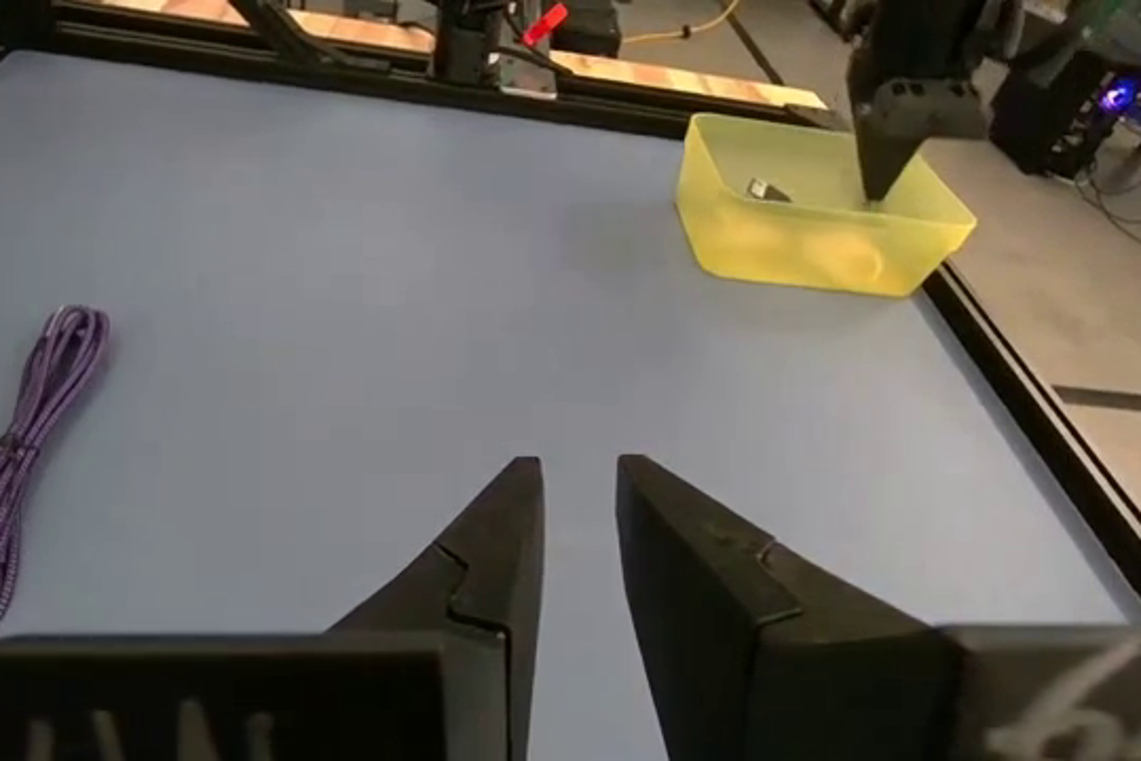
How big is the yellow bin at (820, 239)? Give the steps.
Real size ≈ 19.3 cm
Edges: (679, 190), (970, 230)
Apparent size = √((970 − 679)² + (230 − 190)²) = 294 px
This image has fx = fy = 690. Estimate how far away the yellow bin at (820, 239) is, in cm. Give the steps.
Depth = focal length × real size ÷ apparent size = 690 × 19.3 ÷ 294 = 45.3 cm
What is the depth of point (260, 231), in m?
0.431
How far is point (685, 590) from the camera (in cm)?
7.7
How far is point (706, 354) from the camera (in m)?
0.415
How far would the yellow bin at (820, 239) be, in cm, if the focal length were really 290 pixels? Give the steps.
Depth = focal length × real size ÷ apparent size = 290 × 19.3 ÷ 294 = 19.0 cm
